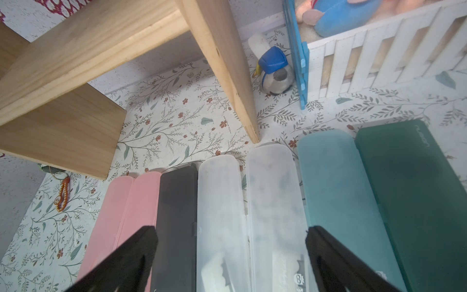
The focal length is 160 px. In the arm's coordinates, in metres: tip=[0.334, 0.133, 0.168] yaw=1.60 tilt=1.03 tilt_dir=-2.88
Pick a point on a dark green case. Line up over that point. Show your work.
Dark green case: at (420, 195)
Where the gripper would land: (274, 241)
Gap right in the picture ≈ 0.162 m
Gap up in the picture ≈ 0.039 m
Picture right, in the arm's axes = (cos(yaw), sin(yaw)) = (cos(1.60), sin(1.60)) = (-0.029, 1.000)
Picture up, in the arm's axes = (-sin(yaw), cos(yaw)) = (-1.000, -0.029)
Move = gap right × picture right + gap up × picture up = 0.162 × (-0.029, 1.000) + 0.039 × (-1.000, -0.029) = (-0.044, 0.161) m
New position = tip + move = (0.334, 0.133) + (-0.044, 0.161) = (0.290, 0.294) m
Distance to move = √((-0.044)² + 0.161²) = 0.167 m
Lined up to begin with (within 0.02 m)? 0.167 ≥ 0.02, so no
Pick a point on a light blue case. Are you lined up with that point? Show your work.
Light blue case: at (341, 207)
Where the gripper would land: (274, 241)
Gap right in the picture ≈ 0.090 m
Gap up in the picture ≈ 0.034 m
Picture right, in the arm's axes = (cos(yaw), sin(yaw)) = (cos(1.60), sin(1.60)) = (-0.029, 1.000)
Picture up, in the arm's axes = (-sin(yaw), cos(yaw)) = (-1.000, -0.029)
Move = gap right × picture right + gap up × picture up = 0.090 × (-0.029, 1.000) + 0.034 × (-1.000, -0.029) = (-0.037, 0.089) m
New position = tip + move = (0.334, 0.133) + (-0.037, 0.089) = (0.297, 0.222) m
Distance to move = √((-0.037)² + 0.089²) = 0.096 m
Lined up (within 0.02 m)? 0.096 ≥ 0.02, so no
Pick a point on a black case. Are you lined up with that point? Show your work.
Black case: at (174, 264)
Where the gripper would land: (274, 241)
Gap right in the picture ≈ -0.145 m
Gap up in the picture ≈ -0.029 m
Picture right, in the arm's axes = (cos(yaw), sin(yaw)) = (cos(1.60), sin(1.60)) = (-0.029, 1.000)
Picture up, in the arm's axes = (-sin(yaw), cos(yaw)) = (-1.000, -0.029)
Move = gap right × picture right + gap up × picture up = -0.145 × (-0.029, 1.000) + (-0.029) × (-1.000, -0.029) = (0.033, -0.144) m
New position = tip + move = (0.334, 0.133) + (0.033, -0.144) = (0.367, -0.011) m
Distance to move = √(0.033² + (-0.144)²) = 0.148 m
Lined up (within 0.02 m)? 0.148 ≥ 0.02, so no
